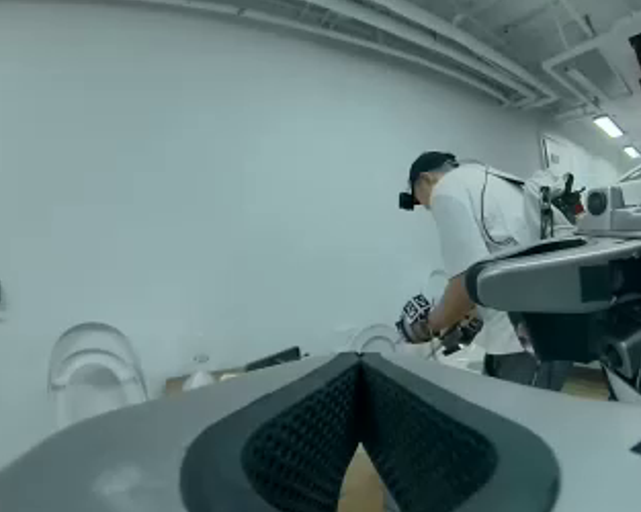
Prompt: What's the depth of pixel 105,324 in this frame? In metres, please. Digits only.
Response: 1.029

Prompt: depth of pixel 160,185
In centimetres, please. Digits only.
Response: 128.7

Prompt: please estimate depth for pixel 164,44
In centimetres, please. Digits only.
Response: 124.1

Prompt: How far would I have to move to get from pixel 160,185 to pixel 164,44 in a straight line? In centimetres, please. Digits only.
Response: 72.7

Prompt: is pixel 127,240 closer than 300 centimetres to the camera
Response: yep

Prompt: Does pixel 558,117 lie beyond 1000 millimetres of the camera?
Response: yep

